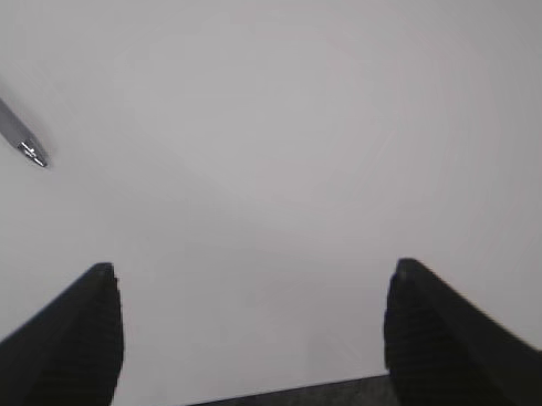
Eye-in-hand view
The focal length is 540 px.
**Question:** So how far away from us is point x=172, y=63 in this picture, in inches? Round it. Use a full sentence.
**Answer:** From where the picture was taken, point x=172, y=63 is about 12 in away.

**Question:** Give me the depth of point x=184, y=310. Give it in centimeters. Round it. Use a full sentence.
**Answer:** The estimated depth of point x=184, y=310 from the camera is 30 cm.

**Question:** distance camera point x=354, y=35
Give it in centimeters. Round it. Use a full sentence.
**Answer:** Point x=354, y=35 has a depth from the camera of 33 cm.

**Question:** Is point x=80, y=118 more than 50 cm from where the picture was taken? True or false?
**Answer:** False

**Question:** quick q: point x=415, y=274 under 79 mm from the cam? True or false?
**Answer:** False

